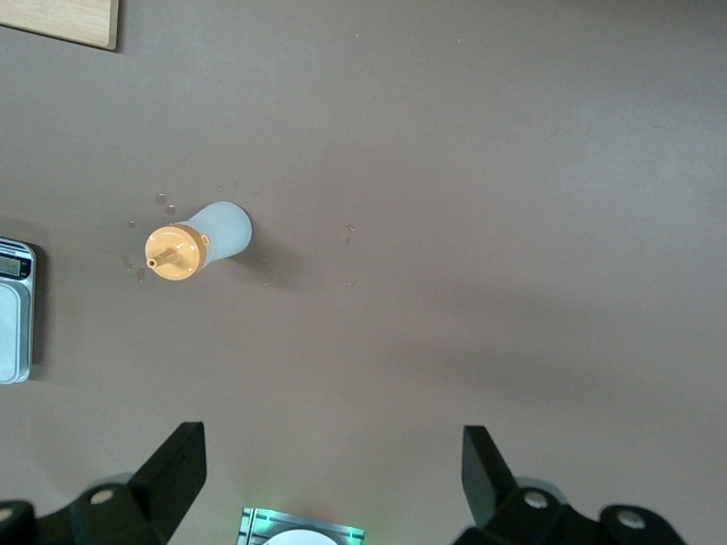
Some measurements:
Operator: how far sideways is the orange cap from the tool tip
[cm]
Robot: Probably 16.7 cm left.
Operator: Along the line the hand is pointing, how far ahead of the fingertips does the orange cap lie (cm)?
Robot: About 26.0 cm along the axis.
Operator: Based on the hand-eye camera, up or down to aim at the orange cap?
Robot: Up, toward the orange cap.
